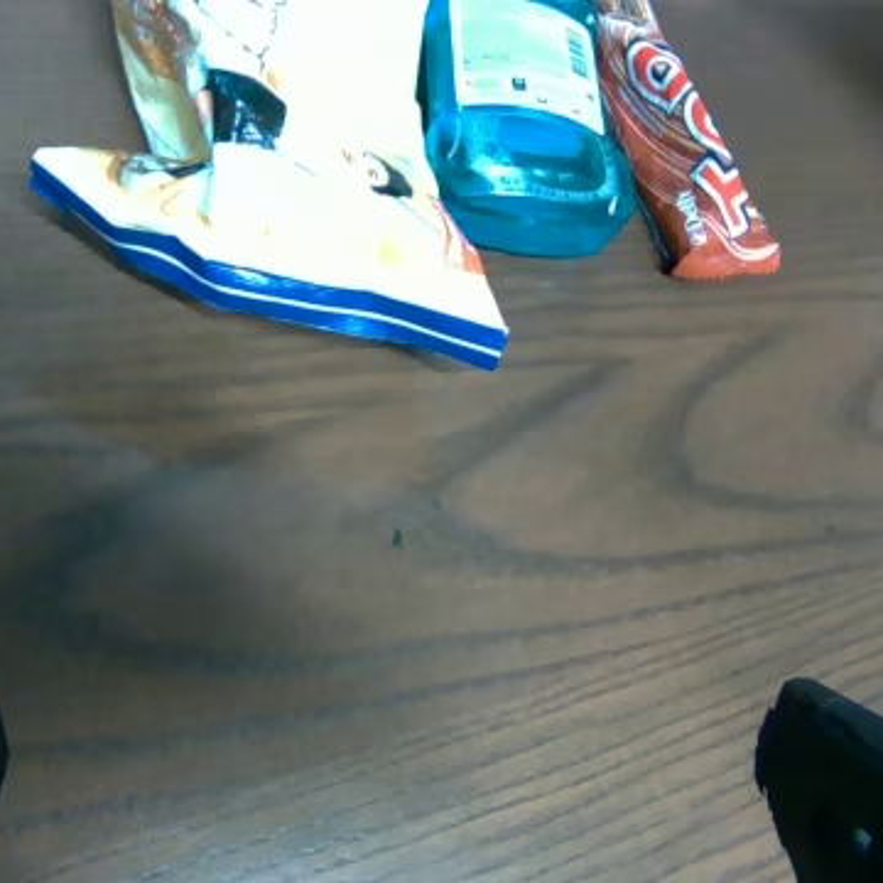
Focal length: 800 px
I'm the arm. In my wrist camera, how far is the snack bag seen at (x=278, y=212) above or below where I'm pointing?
up 3.3 centimeters
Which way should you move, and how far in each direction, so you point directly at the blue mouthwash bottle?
right 5.1 centimeters and up 4.0 centimeters
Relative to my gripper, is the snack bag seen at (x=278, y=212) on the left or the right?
left
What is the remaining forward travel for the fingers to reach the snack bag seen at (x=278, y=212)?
approximately 15.6 centimeters
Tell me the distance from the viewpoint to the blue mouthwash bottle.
approximately 27.0 centimeters
